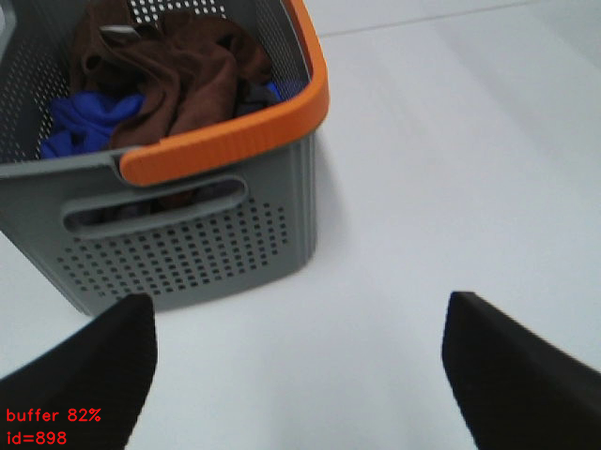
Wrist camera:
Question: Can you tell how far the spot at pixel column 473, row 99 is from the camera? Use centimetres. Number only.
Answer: 59.5

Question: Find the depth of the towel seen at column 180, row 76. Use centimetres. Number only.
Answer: 47.3

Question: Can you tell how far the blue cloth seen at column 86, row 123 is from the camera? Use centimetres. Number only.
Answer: 45.8

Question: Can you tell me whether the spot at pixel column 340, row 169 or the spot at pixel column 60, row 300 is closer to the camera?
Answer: spot at pixel column 60, row 300

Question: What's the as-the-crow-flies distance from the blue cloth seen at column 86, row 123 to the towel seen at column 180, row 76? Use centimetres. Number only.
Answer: 10.2

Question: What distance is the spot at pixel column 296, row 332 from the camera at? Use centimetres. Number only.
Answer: 39.6

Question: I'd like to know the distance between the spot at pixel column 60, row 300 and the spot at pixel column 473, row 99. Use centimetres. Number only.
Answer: 52.1

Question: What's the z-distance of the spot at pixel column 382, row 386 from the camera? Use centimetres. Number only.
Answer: 36.2

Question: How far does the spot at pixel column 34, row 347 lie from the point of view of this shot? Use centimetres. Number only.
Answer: 40.2

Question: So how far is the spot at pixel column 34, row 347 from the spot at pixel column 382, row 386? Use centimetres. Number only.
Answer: 29.5

